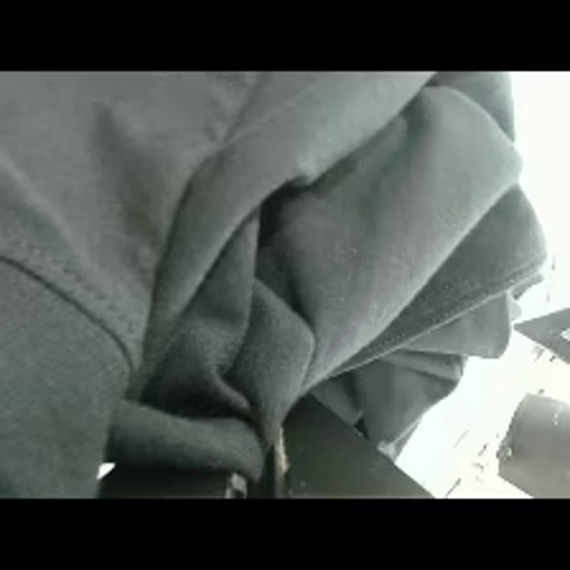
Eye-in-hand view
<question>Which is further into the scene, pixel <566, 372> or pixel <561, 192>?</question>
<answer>pixel <566, 372></answer>
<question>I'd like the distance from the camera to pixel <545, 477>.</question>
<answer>about 46.8 centimeters</answer>
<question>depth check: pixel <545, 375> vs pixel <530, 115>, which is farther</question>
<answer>pixel <545, 375></answer>
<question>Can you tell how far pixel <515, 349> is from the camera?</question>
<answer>about 52.5 centimeters</answer>
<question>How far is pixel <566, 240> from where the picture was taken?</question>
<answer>about 54.8 centimeters</answer>
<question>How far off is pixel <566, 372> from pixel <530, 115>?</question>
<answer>about 29.9 centimeters</answer>
